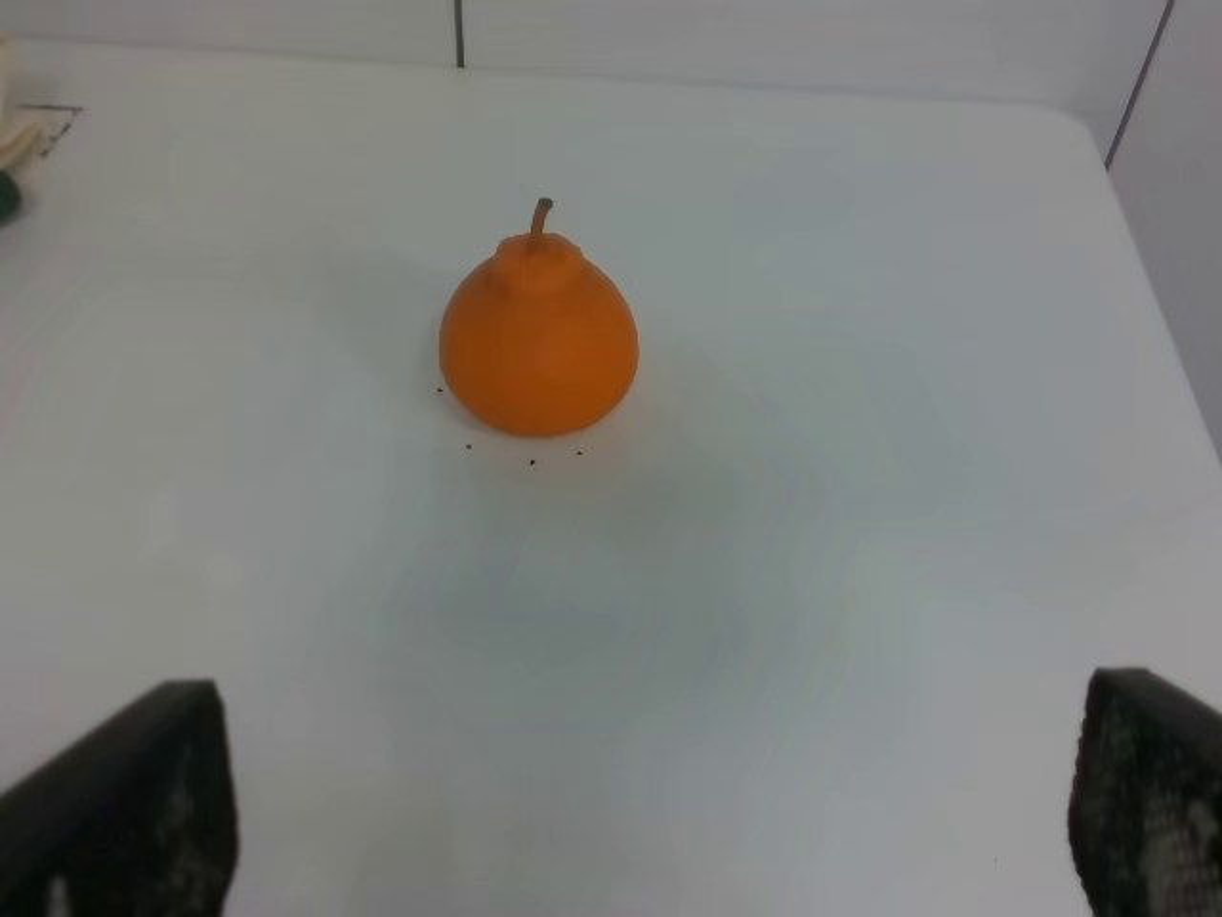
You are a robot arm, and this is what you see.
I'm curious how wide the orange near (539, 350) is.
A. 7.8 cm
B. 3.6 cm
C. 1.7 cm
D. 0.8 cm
A
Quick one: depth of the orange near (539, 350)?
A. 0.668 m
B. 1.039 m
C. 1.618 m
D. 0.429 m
D
